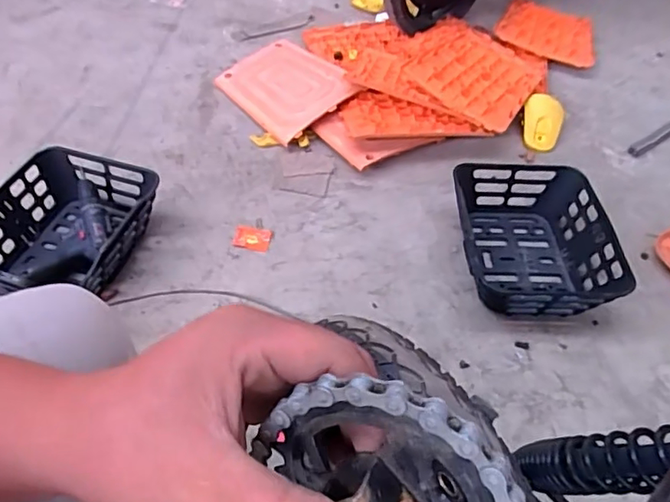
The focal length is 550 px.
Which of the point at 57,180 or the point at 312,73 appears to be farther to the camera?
the point at 312,73

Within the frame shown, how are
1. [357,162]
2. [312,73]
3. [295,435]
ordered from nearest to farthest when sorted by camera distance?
[295,435]
[357,162]
[312,73]

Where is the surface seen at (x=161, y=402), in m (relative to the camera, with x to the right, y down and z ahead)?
(-0.060, 0.052, 0.187)

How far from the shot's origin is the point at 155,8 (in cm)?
169.4

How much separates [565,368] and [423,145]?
0.568 m

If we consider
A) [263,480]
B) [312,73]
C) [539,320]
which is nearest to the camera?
[263,480]

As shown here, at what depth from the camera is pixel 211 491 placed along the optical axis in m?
0.170

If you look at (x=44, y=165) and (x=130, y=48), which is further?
(x=130, y=48)

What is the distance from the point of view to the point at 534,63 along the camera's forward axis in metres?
1.500

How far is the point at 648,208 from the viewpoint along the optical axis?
1.203m

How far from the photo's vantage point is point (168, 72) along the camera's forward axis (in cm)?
142.9

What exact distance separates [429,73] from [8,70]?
3.533 ft

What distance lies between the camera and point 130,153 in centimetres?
119.3

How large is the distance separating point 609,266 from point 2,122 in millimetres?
1307

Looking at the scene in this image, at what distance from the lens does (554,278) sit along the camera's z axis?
1.048m

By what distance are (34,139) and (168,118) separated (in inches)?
11.54

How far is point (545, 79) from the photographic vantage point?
1.447 m

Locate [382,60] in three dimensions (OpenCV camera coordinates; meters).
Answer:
(0.121, -0.490, 1.422)

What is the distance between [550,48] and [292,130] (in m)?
0.803

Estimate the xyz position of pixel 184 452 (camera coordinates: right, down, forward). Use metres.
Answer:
(-0.049, 0.066, 0.177)

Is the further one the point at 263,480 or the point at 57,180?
the point at 57,180

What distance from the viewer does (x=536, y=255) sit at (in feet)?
3.552

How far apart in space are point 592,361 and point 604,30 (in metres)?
1.174
